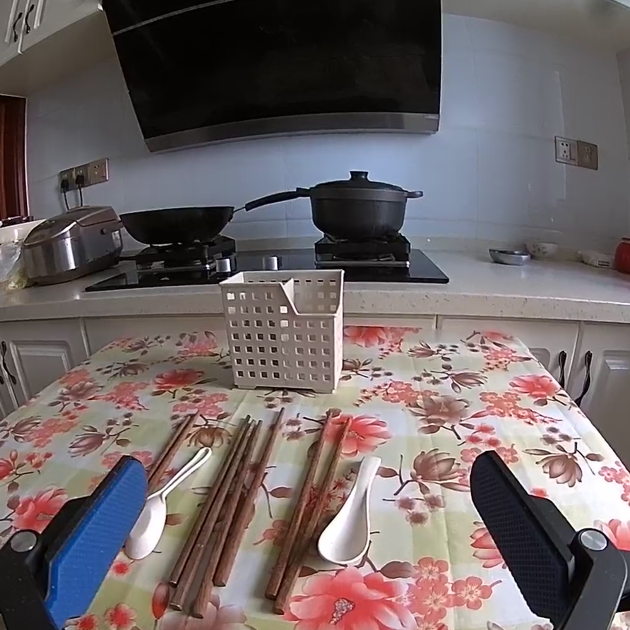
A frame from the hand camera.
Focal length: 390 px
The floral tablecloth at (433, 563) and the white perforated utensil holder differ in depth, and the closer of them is the floral tablecloth.
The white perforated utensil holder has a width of 15.0 cm.
